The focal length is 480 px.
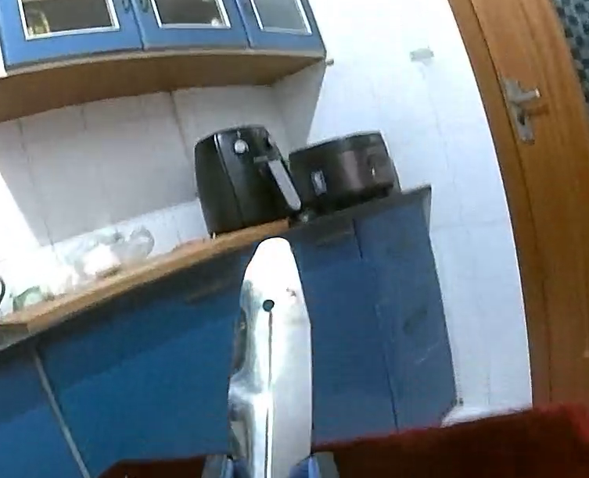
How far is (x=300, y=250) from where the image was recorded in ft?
3.623

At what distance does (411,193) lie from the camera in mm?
1431

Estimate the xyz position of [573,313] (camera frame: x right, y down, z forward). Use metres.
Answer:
(0.844, 0.181, 1.262)

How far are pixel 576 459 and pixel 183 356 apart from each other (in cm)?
69.6

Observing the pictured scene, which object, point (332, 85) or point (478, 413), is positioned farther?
point (332, 85)

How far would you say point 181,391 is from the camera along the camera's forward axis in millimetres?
837

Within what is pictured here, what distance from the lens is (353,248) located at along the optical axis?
1.245 metres

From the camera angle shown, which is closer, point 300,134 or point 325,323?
point 325,323

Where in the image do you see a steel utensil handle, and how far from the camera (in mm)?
(277, 352), 128 mm

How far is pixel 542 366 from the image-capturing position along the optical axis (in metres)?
1.354

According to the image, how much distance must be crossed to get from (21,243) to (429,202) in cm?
121.8

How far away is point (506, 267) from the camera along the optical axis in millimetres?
1393

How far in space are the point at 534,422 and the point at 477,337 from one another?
119.0 cm

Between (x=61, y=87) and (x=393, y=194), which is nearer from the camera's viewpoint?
(x=61, y=87)

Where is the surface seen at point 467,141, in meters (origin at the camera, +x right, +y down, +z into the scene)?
(0.523, -0.316, 1.388)

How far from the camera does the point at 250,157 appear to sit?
126.9 cm

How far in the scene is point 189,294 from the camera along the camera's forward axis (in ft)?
2.883

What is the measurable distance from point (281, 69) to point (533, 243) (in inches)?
39.60
